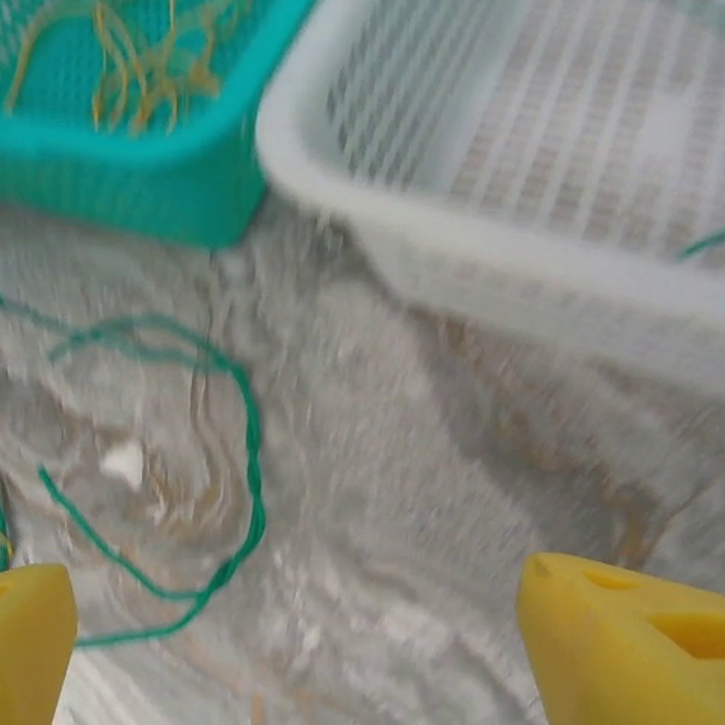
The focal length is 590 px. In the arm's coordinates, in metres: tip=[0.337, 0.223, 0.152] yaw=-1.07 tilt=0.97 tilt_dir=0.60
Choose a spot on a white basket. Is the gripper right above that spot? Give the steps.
White basket: at (520, 157)
Going straight down, the gripper lands at: (349, 646)
Offset right in the picture ≈ 0.098 m
Offset up in the picture ≈ 0.212 m
Picture right, in the arm's axes = (cos(yaw), sin(yaw)) = (cos(-1.07), sin(-1.07)) = (0.480, -0.877)
Picture up, in the arm's axes = (-sin(yaw), cos(yaw)) = (0.877, 0.480)
Move = offset right × picture right + offset up × picture up = 0.098 × (0.480, -0.877) + 0.212 × (0.877, 0.480) = (0.233, 0.016) m
Goal = tip + move = (0.337, 0.223) + (0.233, 0.016) = (0.570, 0.239) m
Distance to move = √(0.233² + 0.016²) = 0.234 m
Lined up (within 0.02 m)? 0.234 ≥ 0.02, so no
